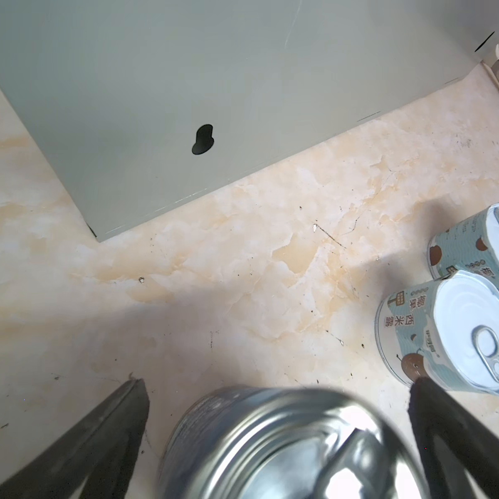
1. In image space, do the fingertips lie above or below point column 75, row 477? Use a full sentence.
In the image, the fingertips are above point column 75, row 477.
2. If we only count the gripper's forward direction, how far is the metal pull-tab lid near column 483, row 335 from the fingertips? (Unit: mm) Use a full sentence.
To be level with the metal pull-tab lid near column 483, row 335, the gripper must still advance 75 mm.
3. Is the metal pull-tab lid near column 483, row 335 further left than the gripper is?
no
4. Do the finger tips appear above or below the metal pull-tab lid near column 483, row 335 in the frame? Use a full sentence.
The finger tips appear below the metal pull-tab lid near column 483, row 335 in the frame.
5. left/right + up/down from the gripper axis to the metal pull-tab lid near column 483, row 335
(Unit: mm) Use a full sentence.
To line the gripper up with the metal pull-tab lid near column 483, row 335 in its own frame, it should move 139 mm to the right and 50 mm down.
